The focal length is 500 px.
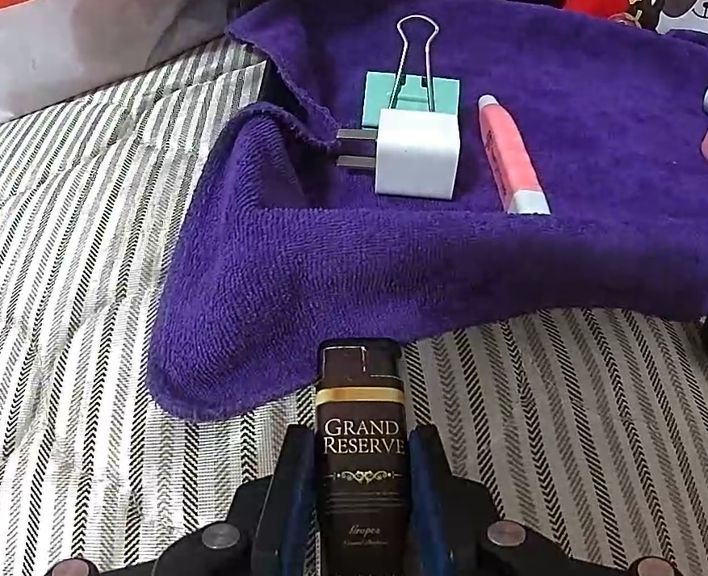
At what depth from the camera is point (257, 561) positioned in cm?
7.0

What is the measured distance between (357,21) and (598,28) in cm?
15.6

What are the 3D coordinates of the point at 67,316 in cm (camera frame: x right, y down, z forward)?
(-9.8, 0.8, 14.8)

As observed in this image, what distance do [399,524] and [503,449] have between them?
38 millimetres

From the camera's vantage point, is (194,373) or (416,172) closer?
(194,373)

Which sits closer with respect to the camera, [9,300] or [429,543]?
[429,543]

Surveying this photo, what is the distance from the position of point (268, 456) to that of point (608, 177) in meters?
0.180

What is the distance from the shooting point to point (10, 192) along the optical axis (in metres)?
0.194

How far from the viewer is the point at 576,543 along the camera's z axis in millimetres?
105

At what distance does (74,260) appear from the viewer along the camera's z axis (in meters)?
0.165

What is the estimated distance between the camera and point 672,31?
263mm

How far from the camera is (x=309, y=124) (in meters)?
0.177

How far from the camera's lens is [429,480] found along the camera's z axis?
0.093m

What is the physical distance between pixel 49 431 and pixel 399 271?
0.113 metres

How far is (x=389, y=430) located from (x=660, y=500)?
82 mm

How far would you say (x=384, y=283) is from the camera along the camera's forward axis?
12.9 centimetres

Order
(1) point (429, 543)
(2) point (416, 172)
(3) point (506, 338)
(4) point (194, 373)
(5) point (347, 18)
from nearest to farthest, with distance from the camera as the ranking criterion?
(1) point (429, 543) → (4) point (194, 373) → (3) point (506, 338) → (2) point (416, 172) → (5) point (347, 18)

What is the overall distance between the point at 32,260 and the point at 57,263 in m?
0.014

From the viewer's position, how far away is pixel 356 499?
105 mm

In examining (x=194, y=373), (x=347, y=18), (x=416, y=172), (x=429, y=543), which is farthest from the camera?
(x=347, y=18)

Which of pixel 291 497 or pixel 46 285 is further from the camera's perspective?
pixel 46 285

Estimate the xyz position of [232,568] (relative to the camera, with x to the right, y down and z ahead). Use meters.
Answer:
(-0.020, 0.045, 0.070)

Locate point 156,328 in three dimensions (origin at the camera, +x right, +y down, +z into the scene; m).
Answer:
(-0.056, 0.011, 0.132)
